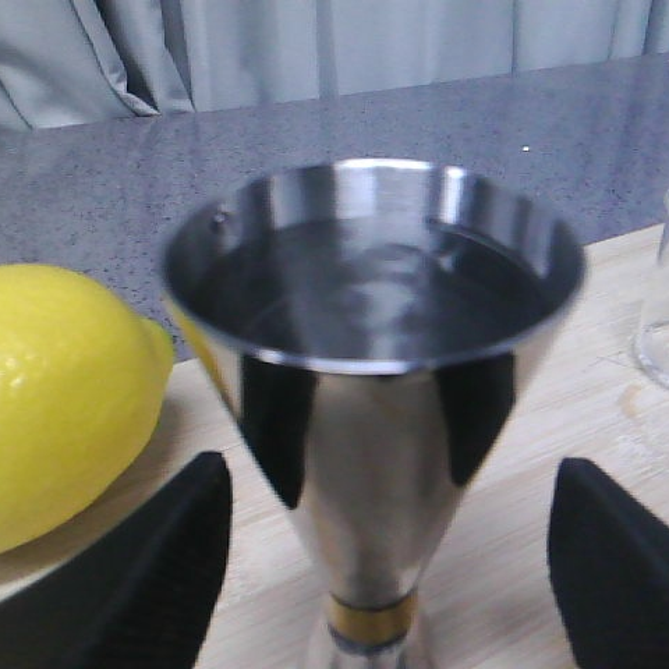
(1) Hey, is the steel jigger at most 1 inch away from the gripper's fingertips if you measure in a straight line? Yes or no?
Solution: No.
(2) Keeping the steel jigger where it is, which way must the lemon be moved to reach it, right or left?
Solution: right
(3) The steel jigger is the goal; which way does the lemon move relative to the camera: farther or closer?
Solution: closer
